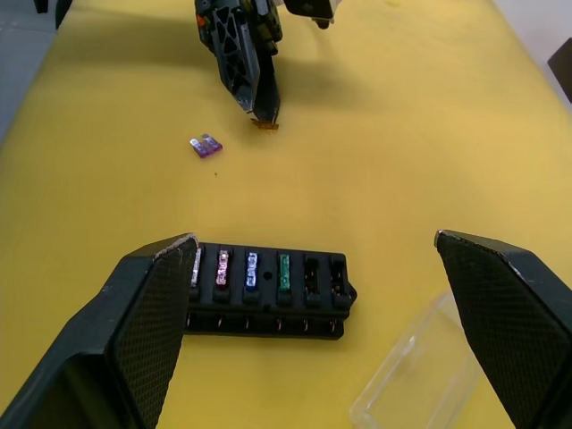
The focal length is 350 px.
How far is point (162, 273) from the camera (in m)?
0.07
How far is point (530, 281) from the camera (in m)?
0.07
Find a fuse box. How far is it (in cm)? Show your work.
Location: (263, 295)
Edge pixels: (269, 334), (276, 249)
Apparent span = √((276 - 269)² + (334 - 249)²) = 85 px
Physical span ≈ 4.5 cm
Distance = focal length · physical span / apparent span = 350 · 4.5 / 85 = 18.5 cm
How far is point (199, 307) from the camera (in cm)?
17.1
